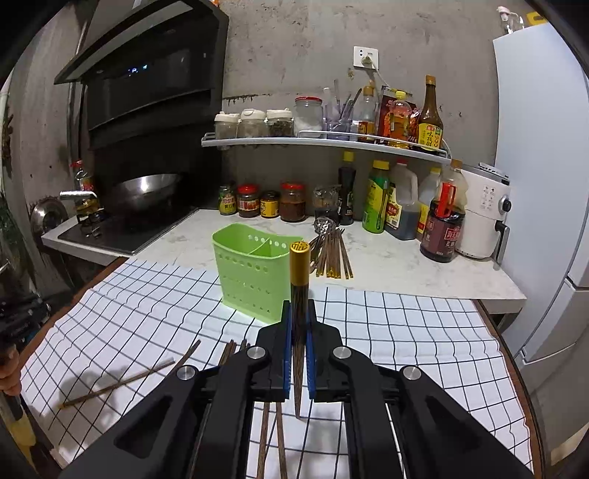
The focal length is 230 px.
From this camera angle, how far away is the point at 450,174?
1.620 feet

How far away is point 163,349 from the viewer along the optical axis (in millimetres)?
294

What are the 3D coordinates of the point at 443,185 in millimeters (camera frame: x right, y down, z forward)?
(395, -179, 503)

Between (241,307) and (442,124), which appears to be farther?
(442,124)

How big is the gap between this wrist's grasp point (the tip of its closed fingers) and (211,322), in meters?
0.28

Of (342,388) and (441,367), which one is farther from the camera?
(441,367)

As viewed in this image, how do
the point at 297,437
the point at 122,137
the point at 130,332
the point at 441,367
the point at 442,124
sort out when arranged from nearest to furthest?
1. the point at 297,437
2. the point at 441,367
3. the point at 130,332
4. the point at 442,124
5. the point at 122,137

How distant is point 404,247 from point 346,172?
12.09 inches

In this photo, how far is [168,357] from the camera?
0.28m

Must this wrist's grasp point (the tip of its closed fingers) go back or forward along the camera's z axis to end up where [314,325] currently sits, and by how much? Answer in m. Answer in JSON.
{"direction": "back", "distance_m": 0.036}

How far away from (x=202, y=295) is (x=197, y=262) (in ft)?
0.46

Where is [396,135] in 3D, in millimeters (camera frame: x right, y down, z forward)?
(295, -348, 567)

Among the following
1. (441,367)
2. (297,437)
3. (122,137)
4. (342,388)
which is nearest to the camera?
(342,388)

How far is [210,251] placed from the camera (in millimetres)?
588

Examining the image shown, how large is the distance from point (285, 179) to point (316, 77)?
0.40 metres

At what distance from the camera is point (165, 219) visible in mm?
756

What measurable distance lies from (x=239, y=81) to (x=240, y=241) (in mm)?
654

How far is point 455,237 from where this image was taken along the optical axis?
0.53m

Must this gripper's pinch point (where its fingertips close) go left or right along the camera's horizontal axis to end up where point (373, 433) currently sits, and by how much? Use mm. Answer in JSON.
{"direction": "right", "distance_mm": 17}

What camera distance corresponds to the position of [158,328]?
0.33 meters

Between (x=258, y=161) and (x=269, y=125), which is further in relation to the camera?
(x=258, y=161)

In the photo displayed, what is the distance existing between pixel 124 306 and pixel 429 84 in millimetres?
990

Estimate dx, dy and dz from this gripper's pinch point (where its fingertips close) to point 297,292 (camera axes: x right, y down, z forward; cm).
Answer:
(-0.1, -2.0, -3.9)

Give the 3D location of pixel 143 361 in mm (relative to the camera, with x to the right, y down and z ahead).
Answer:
(-240, 171, 264)

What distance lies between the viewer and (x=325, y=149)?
715 millimetres

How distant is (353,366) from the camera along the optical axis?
0.07 meters

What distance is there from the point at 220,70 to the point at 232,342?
2.856 feet
